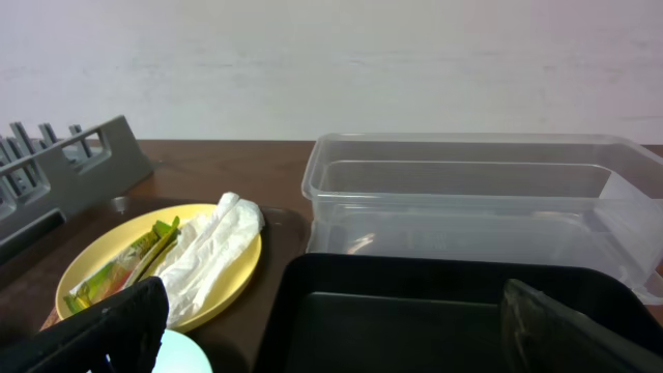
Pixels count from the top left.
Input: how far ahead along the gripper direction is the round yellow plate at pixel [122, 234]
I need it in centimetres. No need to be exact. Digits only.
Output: 24
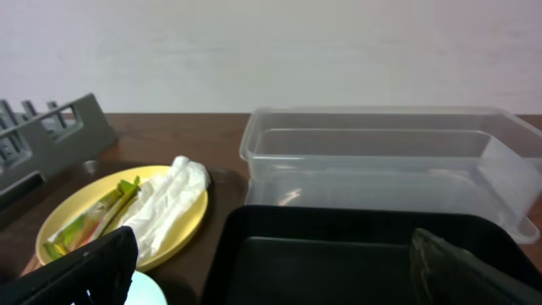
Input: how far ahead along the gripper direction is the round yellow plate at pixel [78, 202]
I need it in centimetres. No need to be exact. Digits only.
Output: 22
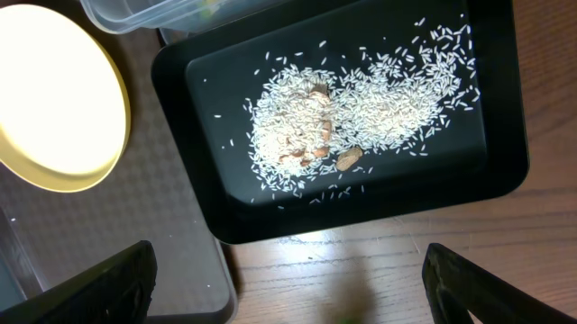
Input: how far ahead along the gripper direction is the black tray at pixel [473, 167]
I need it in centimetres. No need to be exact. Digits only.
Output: 16
